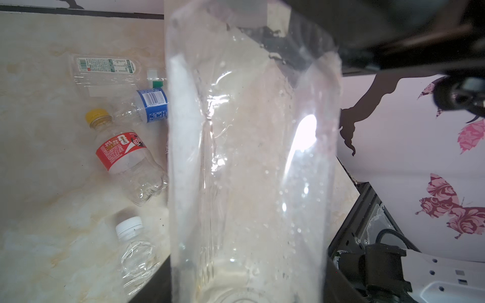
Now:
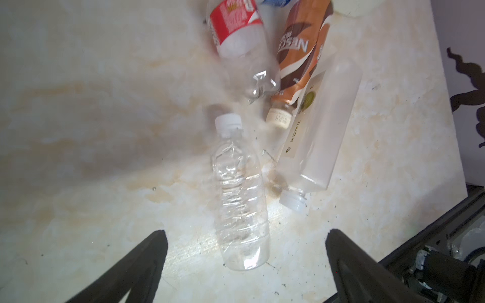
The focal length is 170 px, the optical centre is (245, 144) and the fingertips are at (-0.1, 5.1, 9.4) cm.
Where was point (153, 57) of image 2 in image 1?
[49, 195]
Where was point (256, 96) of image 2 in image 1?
[145, 199]
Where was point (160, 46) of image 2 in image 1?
[56, 184]
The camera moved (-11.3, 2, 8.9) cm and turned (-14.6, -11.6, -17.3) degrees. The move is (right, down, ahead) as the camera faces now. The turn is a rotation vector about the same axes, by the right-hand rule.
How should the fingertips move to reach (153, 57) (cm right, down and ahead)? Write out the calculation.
Match in image 1: (49, 195)
Lens distortion: small, but non-square pixels can throw off triangulation
Depth: about 20.0 cm
Right of the camera: about -10.9 cm
Down from the camera: about -9.6 cm
Offset = (right, down, depth) - fingertips = (-10.9, -9.6, 20.0) - (-0.1, 5.1, 9.4) = (-10.8, -14.7, 10.6) cm
Between the fingers? no
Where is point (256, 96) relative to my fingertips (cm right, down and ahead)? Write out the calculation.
Match in image 1: (145, 199)
Lens distortion: small
Corrected for the turn = (145, 199) rotated by (14.6, 11.6, 17.3) degrees = (184, 128)
Parallax in x = 184 - 256 = -72 px
Pixels from centre = 184 - 245 = -61 px
Depth = (focal length * move right - pixels from centre * move ahead) / parallax = (170 * (-11.3) - (-61) * 8.9) / (-72) = (-1921 - (-542.9)) / (-72) = -1378.1 / (-72) = 19.1 cm
Right of the camera: about 1.3 cm
Down from the camera: about -5.1 cm
Offset = (right, down, depth) - fingertips = (1.3, -5.1, 19.1) - (-0.1, 5.1, 9.4) = (1.4, -10.2, 9.7) cm
Between the fingers? no
